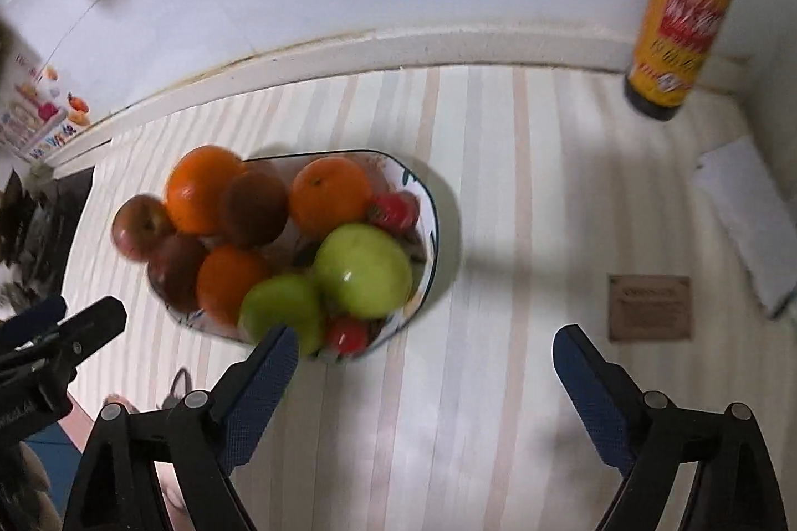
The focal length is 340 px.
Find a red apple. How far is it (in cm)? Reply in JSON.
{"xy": [142, 223], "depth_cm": 21.7}
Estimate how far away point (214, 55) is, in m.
0.310
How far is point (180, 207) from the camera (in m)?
0.221
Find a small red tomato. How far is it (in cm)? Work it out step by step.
Position in the image: (394, 214)
Edge pixels: (372, 200), (416, 221)
Span in pixels = √((416 - 372)² + (221 - 200)²) = 49 px
Actual span ≈ 3.2 cm
Distance from the camera = focal length · actual span / span in pixels = 340 · 3.2 / 49 = 22.2 cm
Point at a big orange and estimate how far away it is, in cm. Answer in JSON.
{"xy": [197, 184], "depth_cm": 21.9}
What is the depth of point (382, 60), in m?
0.312
